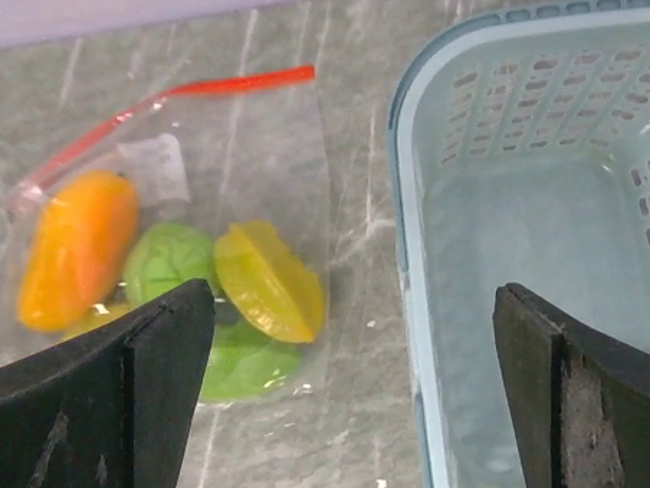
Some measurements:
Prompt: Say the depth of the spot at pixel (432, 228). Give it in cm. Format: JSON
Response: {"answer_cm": 42.9}

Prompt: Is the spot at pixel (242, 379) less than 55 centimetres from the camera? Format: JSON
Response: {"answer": true}

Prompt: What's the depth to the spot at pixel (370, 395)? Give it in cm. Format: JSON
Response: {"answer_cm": 42.0}

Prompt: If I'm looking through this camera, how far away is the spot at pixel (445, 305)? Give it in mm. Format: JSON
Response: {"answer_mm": 420}

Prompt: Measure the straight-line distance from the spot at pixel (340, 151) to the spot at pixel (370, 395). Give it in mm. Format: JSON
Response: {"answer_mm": 187}

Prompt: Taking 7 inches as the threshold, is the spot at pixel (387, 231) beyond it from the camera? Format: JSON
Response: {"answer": true}

